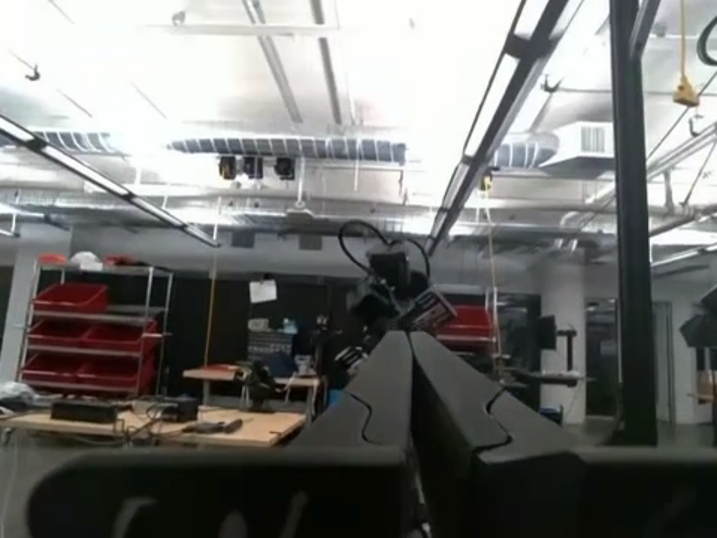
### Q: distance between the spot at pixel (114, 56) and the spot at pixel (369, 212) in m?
Approx. 2.73 meters

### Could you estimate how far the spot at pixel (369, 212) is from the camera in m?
Approx. 5.26 meters

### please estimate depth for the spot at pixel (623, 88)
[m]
Approx. 0.80 meters

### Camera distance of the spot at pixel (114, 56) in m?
Approx. 3.68 meters

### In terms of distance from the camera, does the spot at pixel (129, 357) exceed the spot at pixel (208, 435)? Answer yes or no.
Yes

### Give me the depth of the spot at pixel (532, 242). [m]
Approx. 5.23 meters

